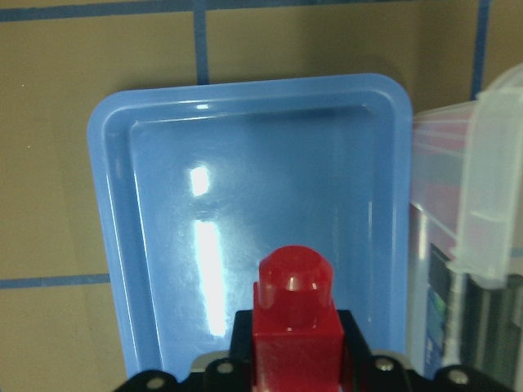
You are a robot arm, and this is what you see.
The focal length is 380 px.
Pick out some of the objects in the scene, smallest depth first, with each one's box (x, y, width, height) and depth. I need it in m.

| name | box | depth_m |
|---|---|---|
| clear plastic container | [409, 65, 114, 324] | 0.193 |
| blue plastic tray | [88, 74, 324, 304] | 0.344 |

